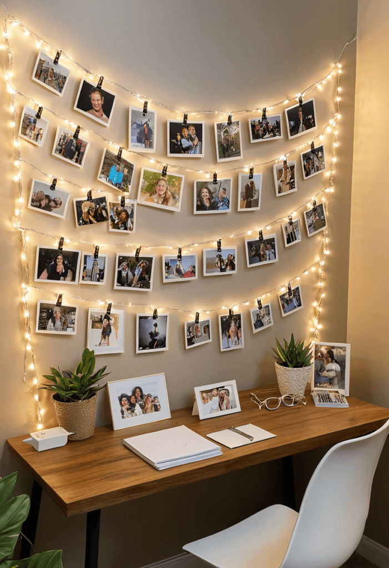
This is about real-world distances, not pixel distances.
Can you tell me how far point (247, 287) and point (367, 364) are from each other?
28.1 inches

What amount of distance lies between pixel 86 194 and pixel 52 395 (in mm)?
750

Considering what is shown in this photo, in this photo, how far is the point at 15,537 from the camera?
4.40ft

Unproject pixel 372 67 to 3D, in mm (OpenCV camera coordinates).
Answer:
(835, -1018, 2410)

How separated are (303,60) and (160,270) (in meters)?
1.19

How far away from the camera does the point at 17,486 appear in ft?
6.01

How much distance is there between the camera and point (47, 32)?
178 centimetres

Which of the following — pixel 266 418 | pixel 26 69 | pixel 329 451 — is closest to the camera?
pixel 329 451

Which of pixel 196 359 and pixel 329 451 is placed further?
pixel 196 359

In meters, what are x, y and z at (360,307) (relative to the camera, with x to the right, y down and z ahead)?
(0.82, 0.12, 2.53)

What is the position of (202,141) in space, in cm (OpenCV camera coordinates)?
(3, -59, 213)

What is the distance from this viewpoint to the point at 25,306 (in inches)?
71.6

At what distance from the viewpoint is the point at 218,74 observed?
2.16m

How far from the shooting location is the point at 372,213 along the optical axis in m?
2.45

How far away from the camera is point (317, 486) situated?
1.37 metres

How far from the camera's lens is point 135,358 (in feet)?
6.78

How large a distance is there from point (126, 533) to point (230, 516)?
543 millimetres

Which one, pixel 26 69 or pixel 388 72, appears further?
pixel 388 72

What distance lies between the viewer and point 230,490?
7.90 feet

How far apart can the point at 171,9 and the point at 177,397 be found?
62.1 inches

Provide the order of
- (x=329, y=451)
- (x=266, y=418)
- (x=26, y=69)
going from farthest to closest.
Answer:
(x=266, y=418) → (x=26, y=69) → (x=329, y=451)

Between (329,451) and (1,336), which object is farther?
(1,336)

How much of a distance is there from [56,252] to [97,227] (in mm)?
190
